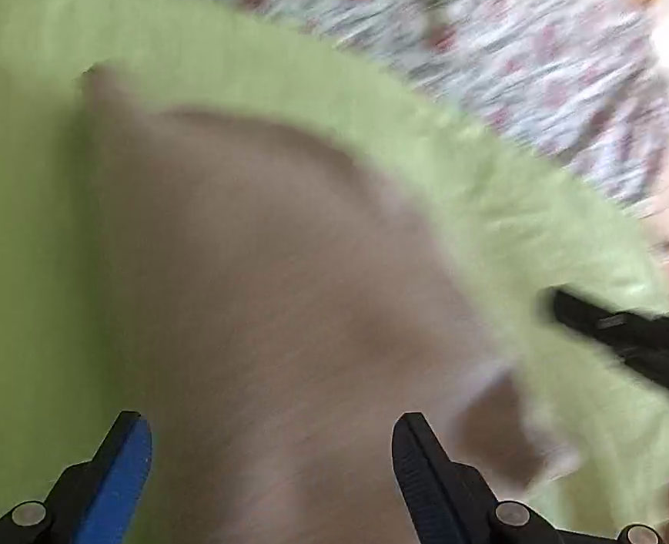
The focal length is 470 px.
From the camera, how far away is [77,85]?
291 mm

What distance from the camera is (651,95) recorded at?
0.82 meters

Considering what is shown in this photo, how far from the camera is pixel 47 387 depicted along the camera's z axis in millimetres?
158

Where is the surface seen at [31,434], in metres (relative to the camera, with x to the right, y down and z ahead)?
(-0.111, 0.060, 0.142)

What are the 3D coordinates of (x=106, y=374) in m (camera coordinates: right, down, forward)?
(-0.093, 0.042, 0.177)

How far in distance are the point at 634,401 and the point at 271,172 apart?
423mm

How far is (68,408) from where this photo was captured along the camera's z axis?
15.7 cm

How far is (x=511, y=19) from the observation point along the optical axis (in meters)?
0.63

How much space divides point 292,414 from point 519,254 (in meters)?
0.42

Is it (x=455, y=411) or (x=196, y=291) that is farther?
(x=455, y=411)

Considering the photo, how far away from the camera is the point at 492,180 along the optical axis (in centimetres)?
59.0

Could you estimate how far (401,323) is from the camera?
0.723ft

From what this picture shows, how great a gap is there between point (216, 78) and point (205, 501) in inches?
14.38

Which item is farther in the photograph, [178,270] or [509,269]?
[509,269]

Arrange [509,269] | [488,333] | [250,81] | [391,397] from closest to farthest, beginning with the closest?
[391,397] → [488,333] → [250,81] → [509,269]

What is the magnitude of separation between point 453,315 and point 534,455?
0.302 feet

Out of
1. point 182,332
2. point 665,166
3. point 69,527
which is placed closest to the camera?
point 69,527

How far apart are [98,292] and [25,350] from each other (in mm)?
48

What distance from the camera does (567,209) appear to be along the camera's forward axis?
2.253ft

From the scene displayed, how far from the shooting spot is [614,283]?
0.61 meters

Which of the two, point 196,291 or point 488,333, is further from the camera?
point 488,333

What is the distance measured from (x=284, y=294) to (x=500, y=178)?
50.5 cm

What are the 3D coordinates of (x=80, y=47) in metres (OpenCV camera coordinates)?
(-0.203, -0.191, 0.321)
